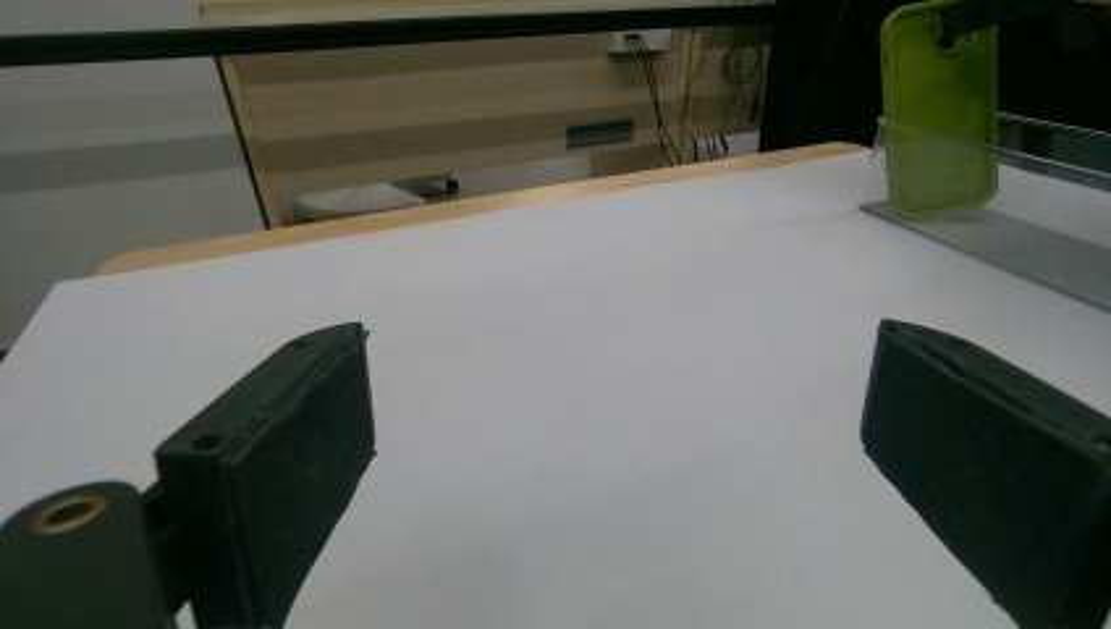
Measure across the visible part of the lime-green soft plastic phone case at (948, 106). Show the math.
Real size ≈ 8.3 cm
Edge pixels: (883, 108), (995, 105)
Apparent size = √((995 − 883)² + (108 − 105)²) = 112 px
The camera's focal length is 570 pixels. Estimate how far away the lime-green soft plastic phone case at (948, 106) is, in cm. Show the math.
Depth = focal length × real size ÷ apparent size = 570 × 8.3 ÷ 112 = 42.2 cm
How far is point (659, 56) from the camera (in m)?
1.569
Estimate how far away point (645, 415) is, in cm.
25.7
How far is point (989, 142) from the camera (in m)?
0.437
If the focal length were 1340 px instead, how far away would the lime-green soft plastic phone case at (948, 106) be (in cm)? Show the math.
Depth = focal length × real size ÷ apparent size = 1340 × 8.3 ÷ 112 = 99.3 cm
